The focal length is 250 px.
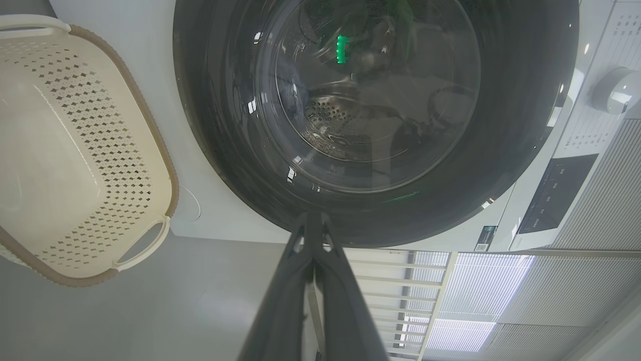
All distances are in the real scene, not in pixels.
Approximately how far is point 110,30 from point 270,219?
35.8 cm

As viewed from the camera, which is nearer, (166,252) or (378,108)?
(378,108)

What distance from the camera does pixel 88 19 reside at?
0.323 metres

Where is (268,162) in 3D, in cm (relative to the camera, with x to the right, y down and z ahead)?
(-8.3, -4.8, 38.3)

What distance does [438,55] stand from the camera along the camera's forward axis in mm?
318

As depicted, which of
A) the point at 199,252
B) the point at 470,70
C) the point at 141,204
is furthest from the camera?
the point at 199,252

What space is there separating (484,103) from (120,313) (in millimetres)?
704

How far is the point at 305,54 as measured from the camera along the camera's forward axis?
0.346 metres

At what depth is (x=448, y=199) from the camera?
1.216ft

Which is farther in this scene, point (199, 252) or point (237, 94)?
point (199, 252)

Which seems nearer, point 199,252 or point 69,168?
point 69,168

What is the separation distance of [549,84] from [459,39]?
114 mm

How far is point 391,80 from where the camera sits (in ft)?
1.156

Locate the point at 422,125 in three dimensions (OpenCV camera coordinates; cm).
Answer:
(14.9, -10.0, 36.4)

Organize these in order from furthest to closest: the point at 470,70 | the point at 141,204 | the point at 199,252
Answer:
the point at 199,252 > the point at 141,204 > the point at 470,70

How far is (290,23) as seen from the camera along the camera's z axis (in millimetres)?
318

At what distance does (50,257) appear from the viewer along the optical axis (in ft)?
1.115

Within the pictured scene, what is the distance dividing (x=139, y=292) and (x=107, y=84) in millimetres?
402

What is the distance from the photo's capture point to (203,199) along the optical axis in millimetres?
463

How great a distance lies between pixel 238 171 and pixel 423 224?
303 millimetres

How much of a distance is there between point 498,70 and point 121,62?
498 millimetres

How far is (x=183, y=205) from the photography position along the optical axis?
18.84 inches

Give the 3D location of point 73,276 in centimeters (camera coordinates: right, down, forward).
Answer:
(-34.7, 11.7, 32.5)
